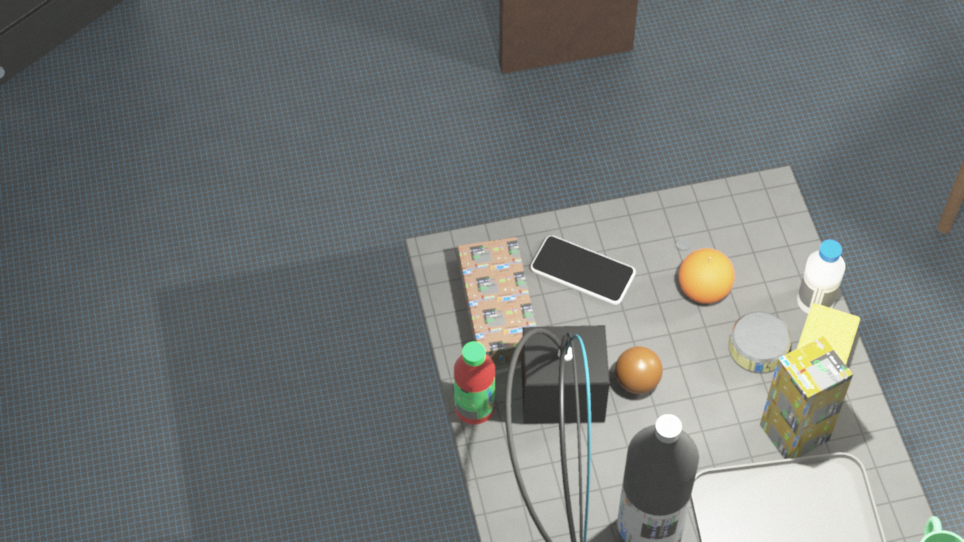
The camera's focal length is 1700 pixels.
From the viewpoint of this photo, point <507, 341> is 2.40 metres away.
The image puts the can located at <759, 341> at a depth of 2.40 metres.
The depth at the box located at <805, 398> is 2.19 metres.
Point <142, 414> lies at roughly 3.34 metres from the camera.
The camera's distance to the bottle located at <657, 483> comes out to 2.06 metres.
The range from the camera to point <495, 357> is 2.41 metres.
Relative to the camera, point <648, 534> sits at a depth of 2.18 metres.
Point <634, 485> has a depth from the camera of 2.09 metres.
